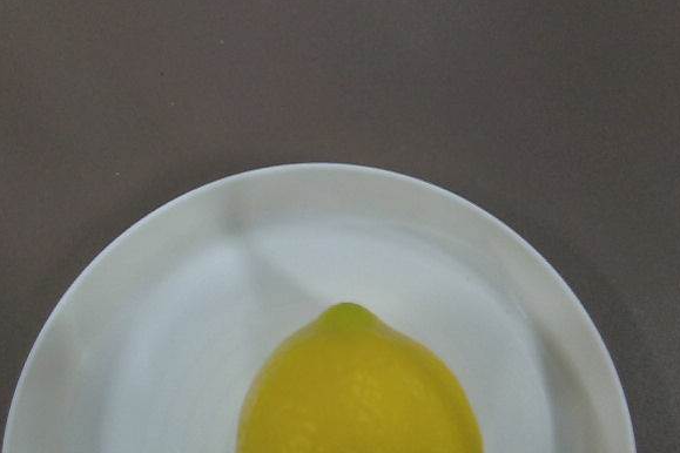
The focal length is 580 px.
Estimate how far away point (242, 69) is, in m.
0.20
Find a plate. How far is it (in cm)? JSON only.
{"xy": [179, 290], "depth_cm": 17.6}
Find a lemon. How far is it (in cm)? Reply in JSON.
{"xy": [359, 418], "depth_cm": 12.8}
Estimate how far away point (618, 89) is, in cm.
19.6
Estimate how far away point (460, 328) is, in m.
0.17
